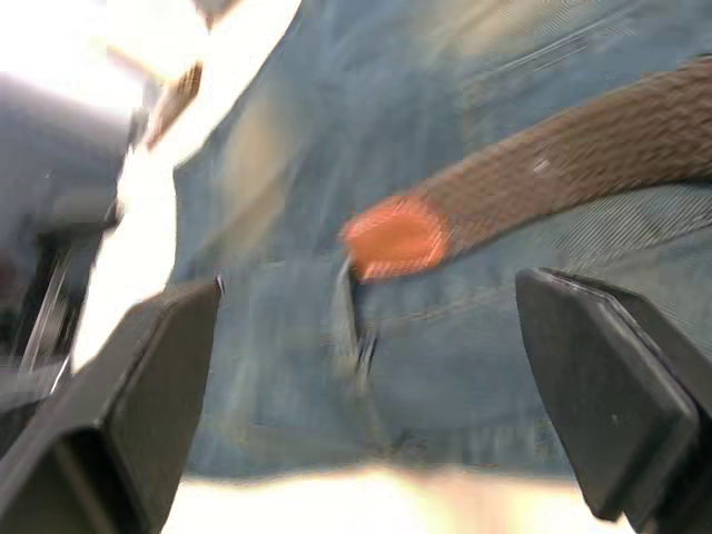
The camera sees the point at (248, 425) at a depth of 26.3 cm.
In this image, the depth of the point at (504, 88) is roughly 22.4 cm.
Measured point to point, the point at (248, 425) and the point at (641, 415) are 24.1 cm apart.
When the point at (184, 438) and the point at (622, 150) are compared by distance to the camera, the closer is the point at (184, 438).
